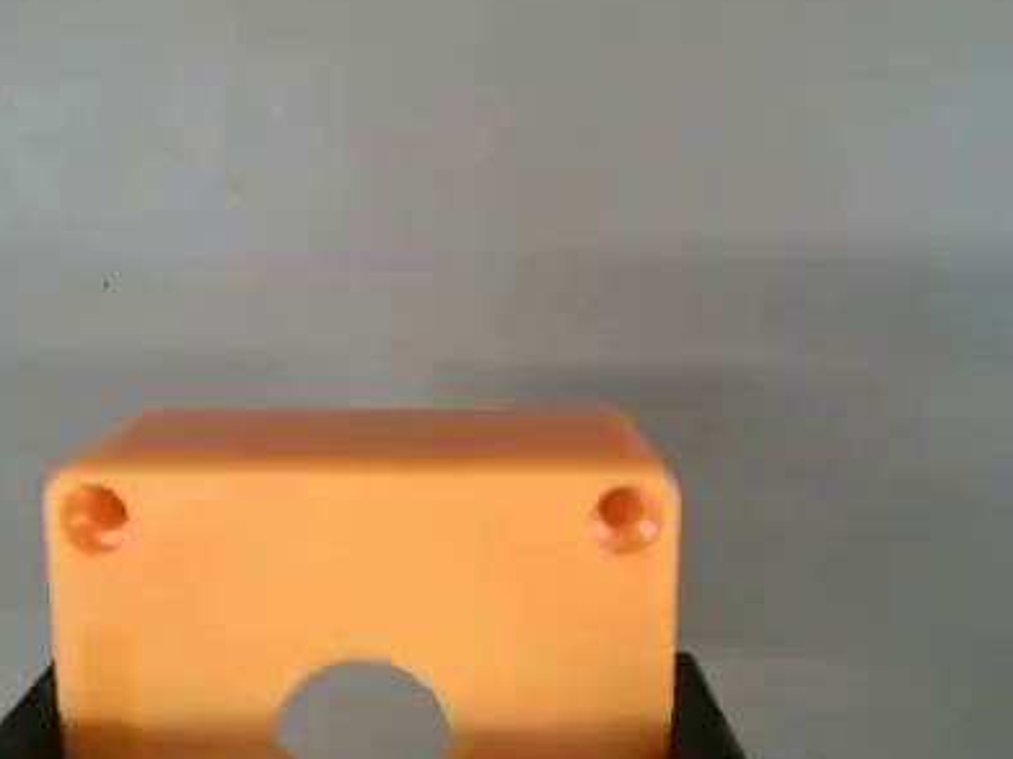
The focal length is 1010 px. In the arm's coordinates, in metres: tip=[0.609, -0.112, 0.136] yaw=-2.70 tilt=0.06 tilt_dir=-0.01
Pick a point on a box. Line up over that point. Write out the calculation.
Box: pixel (366, 604)
Going straight down, the gripper lands at: (384, 674)
Error right in the image ≈ 0.002 m
Error up in the image ≈ 0.023 m
Image right, in the arm's axes = (cos(yaw), sin(yaw)) = (cos(-2.70), sin(-2.70)) = (-0.904, -0.427)
Image up, in the arm's axes = (-sin(yaw), cos(yaw)) = (0.427, -0.904)
Move = error right · image right + error up · image up = 0.002 · (-0.904, -0.427) + 0.023 · (0.427, -0.904) = (0.008, -0.022) m
New position = tip + move = (0.609, -0.112) + (0.008, -0.022) = (0.617, -0.134) m
Distance to move = √(0.008² + (-0.022)²) = 0.023 m
Lined up before the move (within 0.02 m)? 0.023 ≥ 0.02, so no
